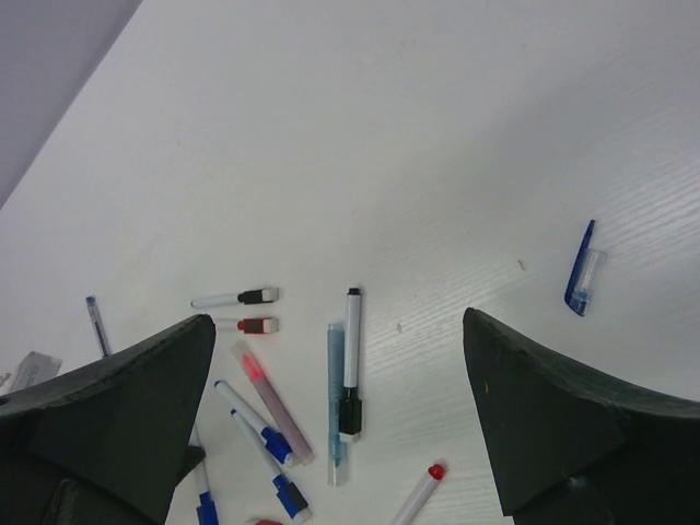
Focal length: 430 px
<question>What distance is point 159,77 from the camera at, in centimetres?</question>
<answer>46.9</answer>
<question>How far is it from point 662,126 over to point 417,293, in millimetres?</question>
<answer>159</answer>
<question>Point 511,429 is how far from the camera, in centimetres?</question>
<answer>10.4</answer>
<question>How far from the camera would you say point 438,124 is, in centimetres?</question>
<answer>27.9</answer>
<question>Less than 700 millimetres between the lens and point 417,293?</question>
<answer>yes</answer>
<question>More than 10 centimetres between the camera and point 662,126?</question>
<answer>yes</answer>
